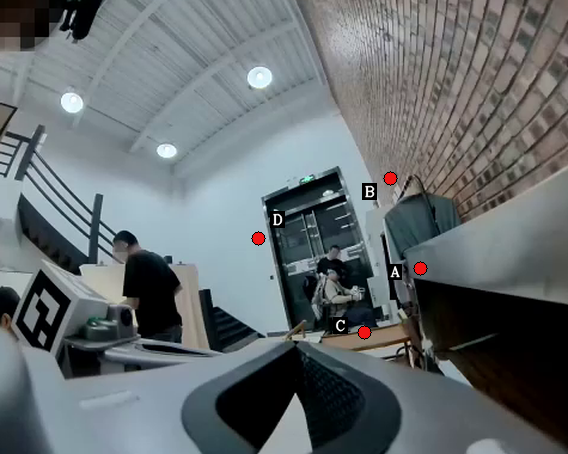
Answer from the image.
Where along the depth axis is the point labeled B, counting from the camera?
6.8 ft

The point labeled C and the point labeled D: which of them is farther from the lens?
the point labeled D

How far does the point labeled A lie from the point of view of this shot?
1.1 ft

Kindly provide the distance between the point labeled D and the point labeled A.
12.8 ft

